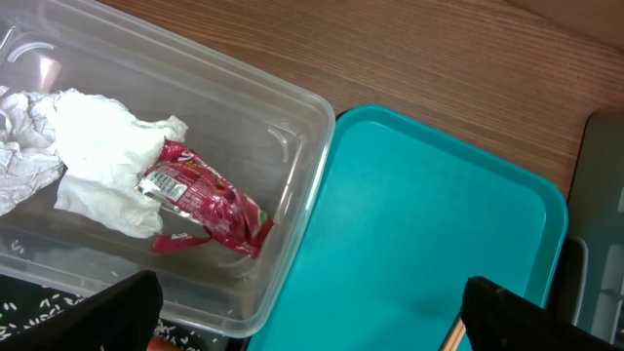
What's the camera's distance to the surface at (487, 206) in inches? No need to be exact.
14
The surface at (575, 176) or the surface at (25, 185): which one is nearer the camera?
surface at (25, 185)
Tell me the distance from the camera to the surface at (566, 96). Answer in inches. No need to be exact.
16
